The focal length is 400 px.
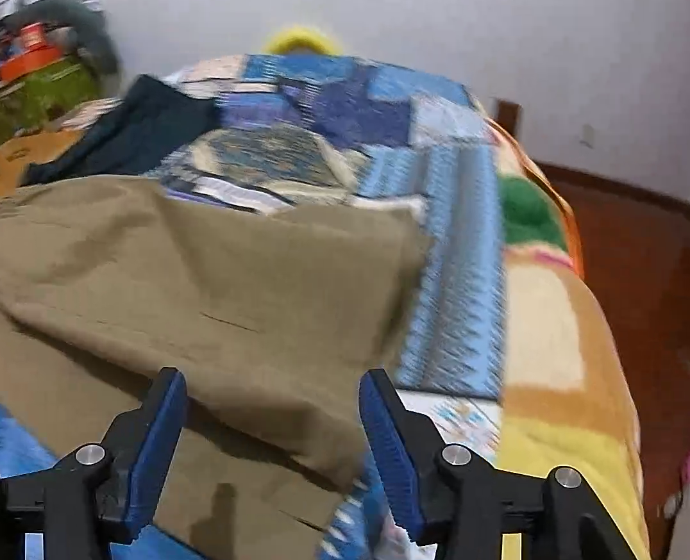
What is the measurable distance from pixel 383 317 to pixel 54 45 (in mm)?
1845

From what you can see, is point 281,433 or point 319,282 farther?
point 319,282

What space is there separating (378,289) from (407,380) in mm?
62

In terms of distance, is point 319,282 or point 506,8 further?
point 506,8

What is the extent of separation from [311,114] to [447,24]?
1042 mm

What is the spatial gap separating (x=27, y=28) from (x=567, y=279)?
1919 millimetres

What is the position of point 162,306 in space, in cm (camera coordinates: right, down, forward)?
(-11.0, 1.6, 22.2)

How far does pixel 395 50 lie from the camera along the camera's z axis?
1377 mm

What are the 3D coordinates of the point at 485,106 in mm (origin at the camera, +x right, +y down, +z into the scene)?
(621, -716, 1490)

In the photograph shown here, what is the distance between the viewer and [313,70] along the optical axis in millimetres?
771

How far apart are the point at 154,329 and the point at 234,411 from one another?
0.078m

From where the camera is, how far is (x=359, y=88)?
69.2cm

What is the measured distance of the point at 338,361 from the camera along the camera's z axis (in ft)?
0.771

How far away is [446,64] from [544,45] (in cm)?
44.0

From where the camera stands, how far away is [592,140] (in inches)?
58.78

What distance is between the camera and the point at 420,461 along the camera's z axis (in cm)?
7.9

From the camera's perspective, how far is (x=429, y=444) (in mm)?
85

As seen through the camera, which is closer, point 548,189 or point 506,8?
point 548,189

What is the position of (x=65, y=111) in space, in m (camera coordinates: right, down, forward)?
(-1.170, -0.749, 1.282)

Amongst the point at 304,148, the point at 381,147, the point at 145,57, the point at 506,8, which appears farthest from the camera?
the point at 145,57

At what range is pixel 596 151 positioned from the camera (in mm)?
1524

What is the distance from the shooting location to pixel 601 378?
0.786ft

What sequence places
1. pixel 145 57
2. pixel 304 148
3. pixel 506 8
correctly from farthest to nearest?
pixel 145 57 → pixel 506 8 → pixel 304 148
